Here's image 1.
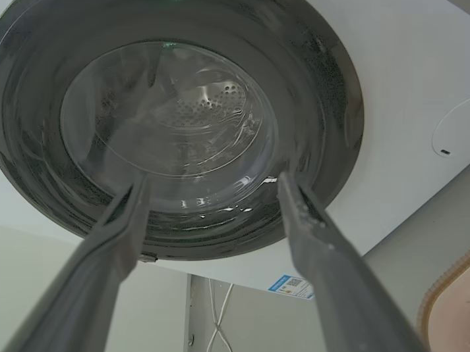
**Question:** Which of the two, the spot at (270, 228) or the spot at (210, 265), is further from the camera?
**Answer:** The spot at (210, 265)

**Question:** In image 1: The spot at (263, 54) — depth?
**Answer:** 35.8 cm

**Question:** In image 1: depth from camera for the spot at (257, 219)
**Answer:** 55.3 cm

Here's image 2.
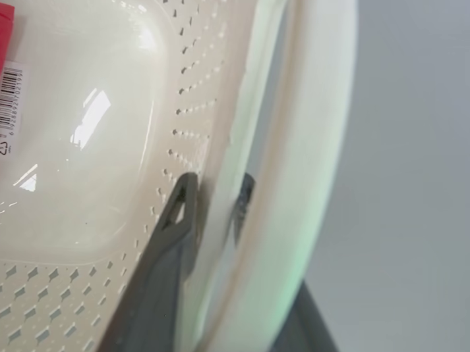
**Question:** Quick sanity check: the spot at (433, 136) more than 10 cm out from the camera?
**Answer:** Yep

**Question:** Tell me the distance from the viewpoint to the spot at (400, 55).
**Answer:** 28.1 cm

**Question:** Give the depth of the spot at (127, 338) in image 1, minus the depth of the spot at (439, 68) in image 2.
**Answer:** 101.6 cm

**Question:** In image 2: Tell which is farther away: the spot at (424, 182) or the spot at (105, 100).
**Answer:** The spot at (424, 182)

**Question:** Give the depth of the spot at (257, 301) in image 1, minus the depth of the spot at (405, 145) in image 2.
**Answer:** 82.0 cm

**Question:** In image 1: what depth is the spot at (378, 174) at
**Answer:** 55.3 cm

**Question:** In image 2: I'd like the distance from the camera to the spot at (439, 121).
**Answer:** 29.1 cm

